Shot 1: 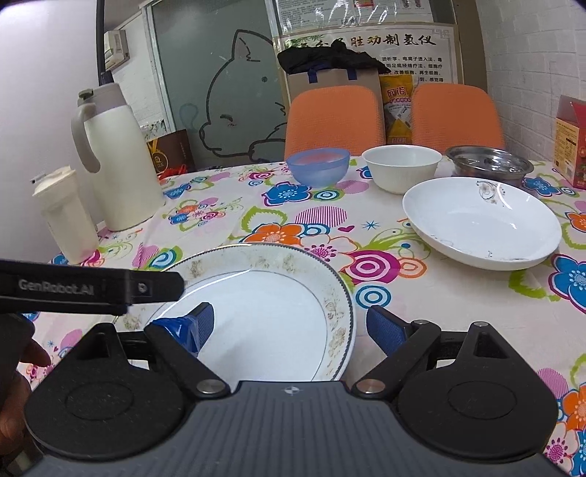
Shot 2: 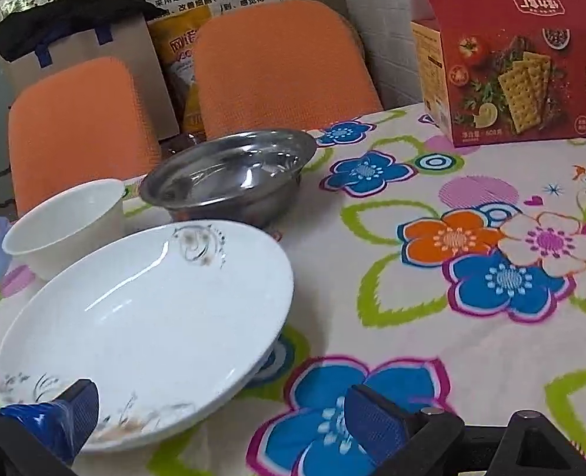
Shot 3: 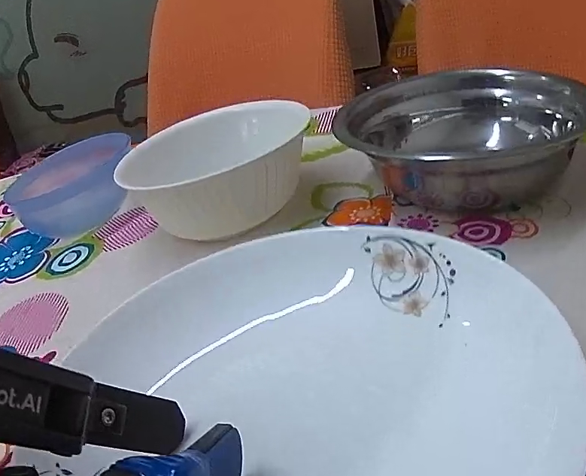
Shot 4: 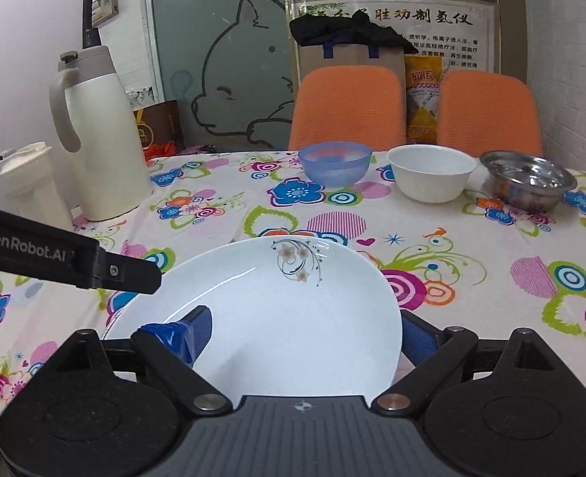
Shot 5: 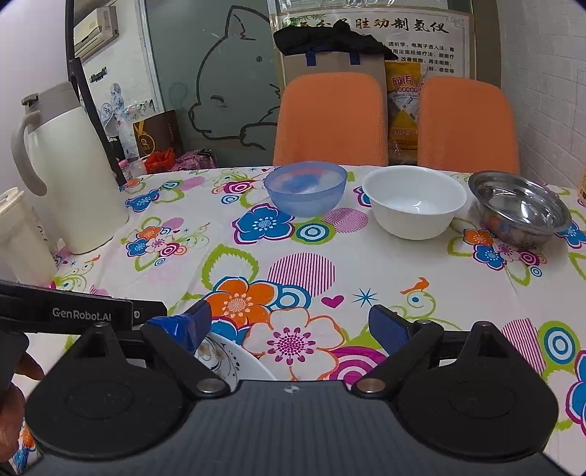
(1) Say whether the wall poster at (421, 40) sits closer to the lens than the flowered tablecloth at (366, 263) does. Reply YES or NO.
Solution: NO
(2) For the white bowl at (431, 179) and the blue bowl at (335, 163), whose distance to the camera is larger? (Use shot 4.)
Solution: The blue bowl
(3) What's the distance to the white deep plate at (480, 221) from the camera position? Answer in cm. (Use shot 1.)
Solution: 26.1 cm
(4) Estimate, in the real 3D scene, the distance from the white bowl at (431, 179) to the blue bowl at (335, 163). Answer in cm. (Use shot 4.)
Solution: 11.8 cm
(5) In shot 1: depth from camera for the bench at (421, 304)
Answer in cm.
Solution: 18.4 cm
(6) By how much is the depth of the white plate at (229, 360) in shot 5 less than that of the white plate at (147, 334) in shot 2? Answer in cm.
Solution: 12.4 cm
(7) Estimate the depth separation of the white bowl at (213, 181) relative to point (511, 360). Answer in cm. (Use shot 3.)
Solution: 12.2 cm
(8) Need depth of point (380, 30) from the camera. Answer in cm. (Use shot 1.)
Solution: 100.5 cm
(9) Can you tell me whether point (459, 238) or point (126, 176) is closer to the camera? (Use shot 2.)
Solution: Point (459, 238)
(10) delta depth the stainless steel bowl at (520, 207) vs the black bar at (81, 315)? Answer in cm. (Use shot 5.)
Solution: 15.9 cm
